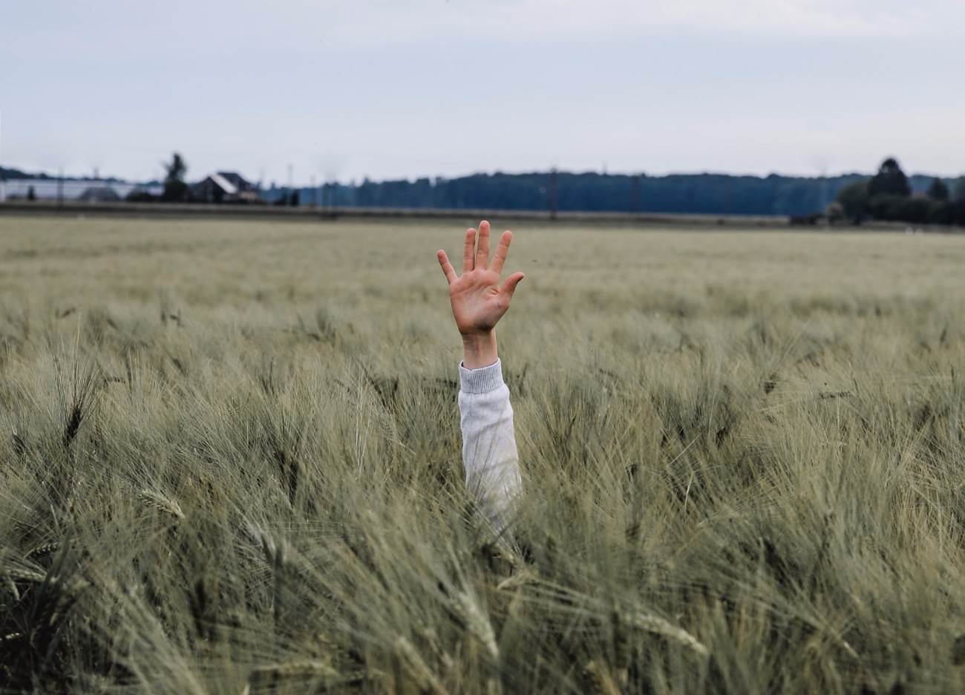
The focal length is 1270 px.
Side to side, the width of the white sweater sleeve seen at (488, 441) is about 0.09 metres.
